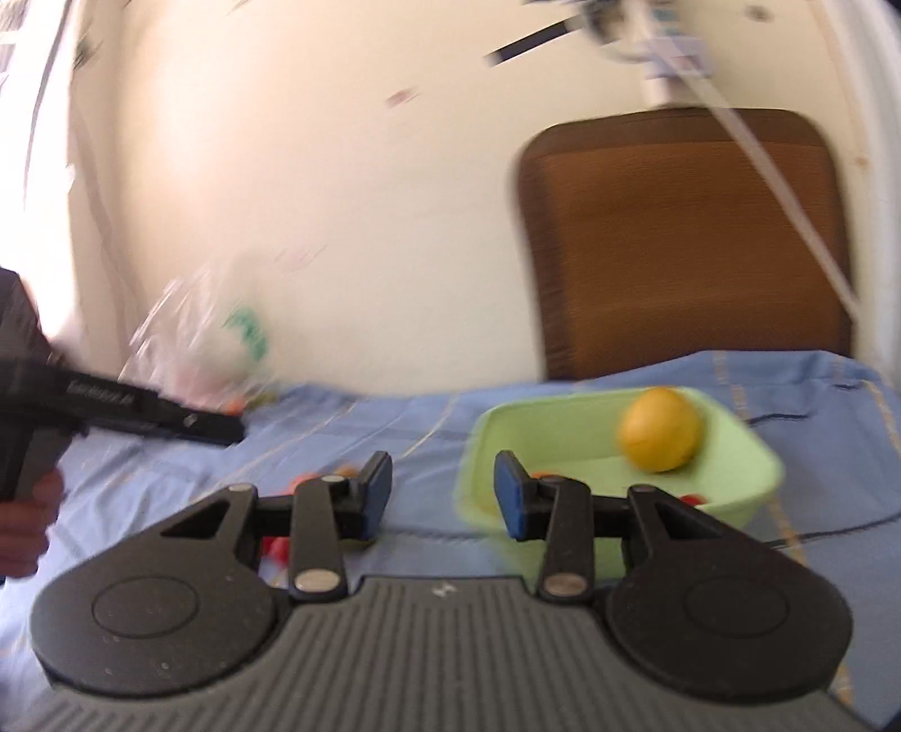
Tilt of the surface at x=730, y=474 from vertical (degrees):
14 deg
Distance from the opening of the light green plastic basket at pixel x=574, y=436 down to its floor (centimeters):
5.2 centimeters
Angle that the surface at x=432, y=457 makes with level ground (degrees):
0 deg
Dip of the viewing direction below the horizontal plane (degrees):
14 deg
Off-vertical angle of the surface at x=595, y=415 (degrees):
20 deg
